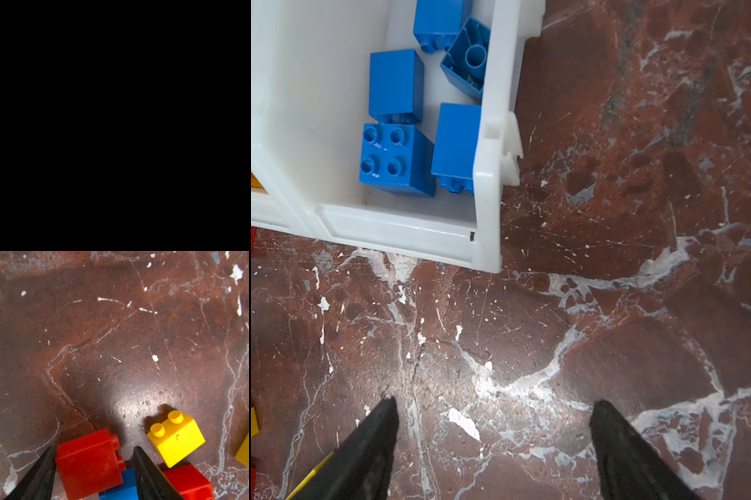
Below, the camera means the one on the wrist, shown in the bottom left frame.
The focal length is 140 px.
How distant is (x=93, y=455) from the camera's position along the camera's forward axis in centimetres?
8.8

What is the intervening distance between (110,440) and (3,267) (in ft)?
0.394

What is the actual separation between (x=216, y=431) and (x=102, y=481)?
102mm

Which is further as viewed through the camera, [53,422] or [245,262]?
[245,262]

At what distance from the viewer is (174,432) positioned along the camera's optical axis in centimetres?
10.6

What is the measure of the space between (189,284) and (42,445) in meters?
0.151

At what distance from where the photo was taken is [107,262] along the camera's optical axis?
0.299 feet

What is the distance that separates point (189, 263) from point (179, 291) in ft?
0.061

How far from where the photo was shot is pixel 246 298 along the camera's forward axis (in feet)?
0.421

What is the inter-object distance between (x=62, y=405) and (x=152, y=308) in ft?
0.296

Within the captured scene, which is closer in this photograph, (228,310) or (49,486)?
(49,486)

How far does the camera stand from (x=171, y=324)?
0.111 m

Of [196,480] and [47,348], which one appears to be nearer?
[47,348]

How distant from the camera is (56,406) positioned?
0.301 feet

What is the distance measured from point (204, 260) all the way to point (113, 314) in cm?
7.5

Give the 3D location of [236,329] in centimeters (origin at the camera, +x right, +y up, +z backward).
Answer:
(8.3, 3.3, -12.9)

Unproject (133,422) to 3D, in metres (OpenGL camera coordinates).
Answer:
(0.005, -0.034, -0.112)

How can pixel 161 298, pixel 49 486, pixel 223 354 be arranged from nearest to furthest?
1. pixel 49 486
2. pixel 161 298
3. pixel 223 354

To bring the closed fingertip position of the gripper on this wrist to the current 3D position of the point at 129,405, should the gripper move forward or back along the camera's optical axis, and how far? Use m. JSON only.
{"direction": "forward", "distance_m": 0.017}

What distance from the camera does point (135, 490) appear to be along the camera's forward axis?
0.102 meters

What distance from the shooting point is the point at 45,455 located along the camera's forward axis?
75 millimetres

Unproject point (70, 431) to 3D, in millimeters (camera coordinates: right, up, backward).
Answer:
(-40, -38, -97)

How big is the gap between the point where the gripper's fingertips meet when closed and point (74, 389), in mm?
43

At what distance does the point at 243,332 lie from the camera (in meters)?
0.132

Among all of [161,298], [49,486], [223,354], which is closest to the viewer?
[49,486]

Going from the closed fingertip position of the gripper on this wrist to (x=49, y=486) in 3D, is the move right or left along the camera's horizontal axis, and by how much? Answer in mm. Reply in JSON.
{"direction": "left", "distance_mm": 23}

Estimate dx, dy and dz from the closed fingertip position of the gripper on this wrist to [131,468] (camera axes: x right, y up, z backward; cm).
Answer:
(2.6, -1.9, -2.5)
